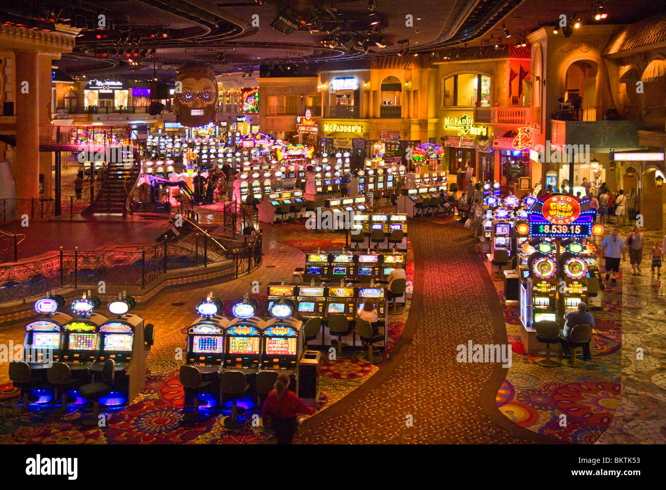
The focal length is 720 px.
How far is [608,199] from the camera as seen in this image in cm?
2814

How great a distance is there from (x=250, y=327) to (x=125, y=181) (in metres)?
19.4

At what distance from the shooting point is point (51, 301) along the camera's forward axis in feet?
39.4

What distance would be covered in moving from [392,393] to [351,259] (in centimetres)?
628

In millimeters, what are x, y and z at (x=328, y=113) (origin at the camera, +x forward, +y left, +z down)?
(49531, 301, -9115)

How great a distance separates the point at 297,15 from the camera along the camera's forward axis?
21.7 meters

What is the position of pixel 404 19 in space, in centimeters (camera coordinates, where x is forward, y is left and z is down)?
(2717, -273, -855)

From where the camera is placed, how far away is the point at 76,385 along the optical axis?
11.0m

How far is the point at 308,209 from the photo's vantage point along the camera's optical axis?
3005 centimetres

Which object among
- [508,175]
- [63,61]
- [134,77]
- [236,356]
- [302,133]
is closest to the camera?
[236,356]

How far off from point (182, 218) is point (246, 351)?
43.9 ft

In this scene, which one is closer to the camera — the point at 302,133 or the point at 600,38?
the point at 600,38

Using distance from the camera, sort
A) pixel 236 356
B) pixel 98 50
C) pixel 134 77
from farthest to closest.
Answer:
1. pixel 134 77
2. pixel 98 50
3. pixel 236 356

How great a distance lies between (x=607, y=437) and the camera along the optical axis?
32.2ft

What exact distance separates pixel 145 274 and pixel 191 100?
14.2m

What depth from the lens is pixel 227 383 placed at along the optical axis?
34.3 ft

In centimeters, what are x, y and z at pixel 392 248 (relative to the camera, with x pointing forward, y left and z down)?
(2341, -193, 11)

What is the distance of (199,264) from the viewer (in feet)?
65.3

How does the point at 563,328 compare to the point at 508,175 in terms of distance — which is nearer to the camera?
the point at 563,328

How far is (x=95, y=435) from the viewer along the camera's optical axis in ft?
32.6

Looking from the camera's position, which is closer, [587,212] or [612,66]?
[587,212]

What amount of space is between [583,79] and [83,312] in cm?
2642

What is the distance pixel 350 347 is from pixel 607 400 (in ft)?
15.7
